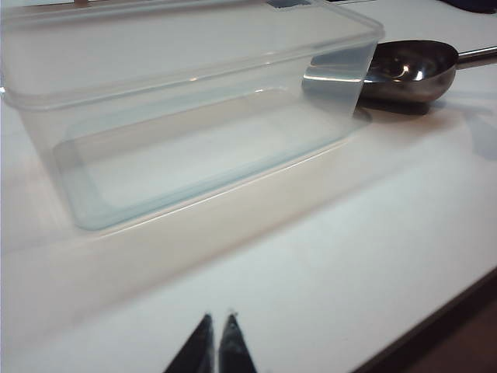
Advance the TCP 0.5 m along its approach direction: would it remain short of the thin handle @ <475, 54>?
no

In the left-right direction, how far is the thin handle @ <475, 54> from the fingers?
From here, 0.252 m right.

